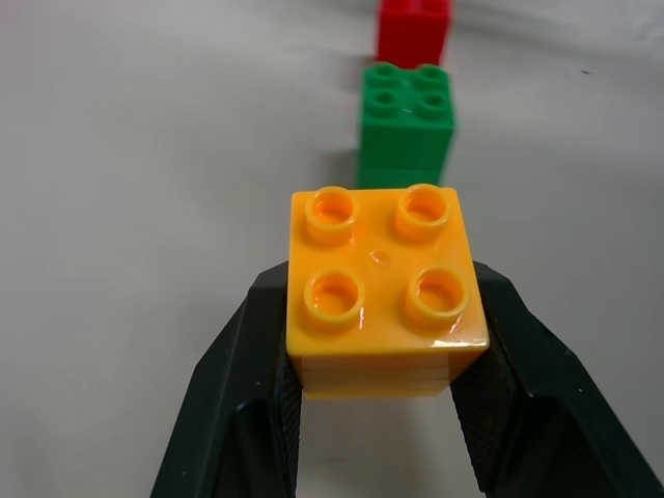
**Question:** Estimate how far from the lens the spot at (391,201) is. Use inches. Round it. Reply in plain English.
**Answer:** From where the picture was taken, the spot at (391,201) is about 3 inches away.

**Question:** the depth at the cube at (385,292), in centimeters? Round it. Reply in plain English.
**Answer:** The estimated depth of the cube at (385,292) from the camera is 7 centimeters.

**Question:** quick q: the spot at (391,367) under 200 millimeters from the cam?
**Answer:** Yes.

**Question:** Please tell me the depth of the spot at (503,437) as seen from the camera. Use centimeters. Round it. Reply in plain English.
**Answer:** The estimated depth of the spot at (503,437) from the camera is 6 centimeters.

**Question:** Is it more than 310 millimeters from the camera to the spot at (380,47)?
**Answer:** No.

